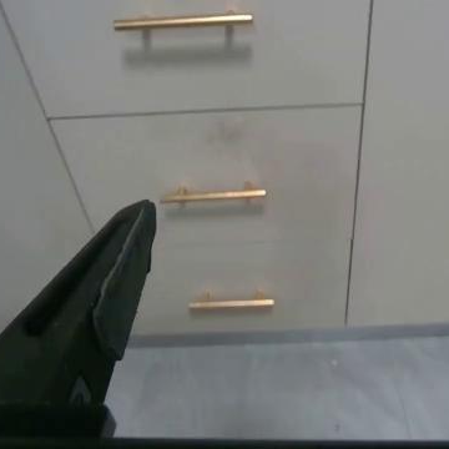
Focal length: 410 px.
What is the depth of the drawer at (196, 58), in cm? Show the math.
True size ≈ 41.1 cm
Edges: (25, 58), (364, 58)
Apparent size = 364 − 25 = 339 px
Depth = focal length × true size ÷ apparent size = 410 × 41.1 ÷ 339 = 49.7 cm
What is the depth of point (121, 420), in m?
0.779
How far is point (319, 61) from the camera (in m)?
0.514
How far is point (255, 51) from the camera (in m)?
0.501
